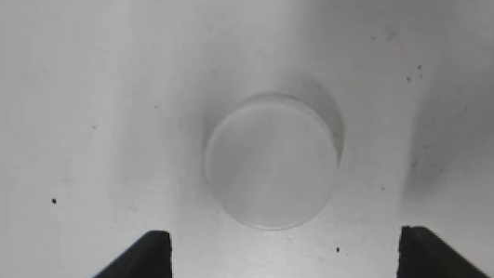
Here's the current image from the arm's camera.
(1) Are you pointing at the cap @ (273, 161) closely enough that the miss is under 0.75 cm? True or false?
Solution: False.
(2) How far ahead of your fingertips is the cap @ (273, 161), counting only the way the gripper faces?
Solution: Something like 1.1 in.
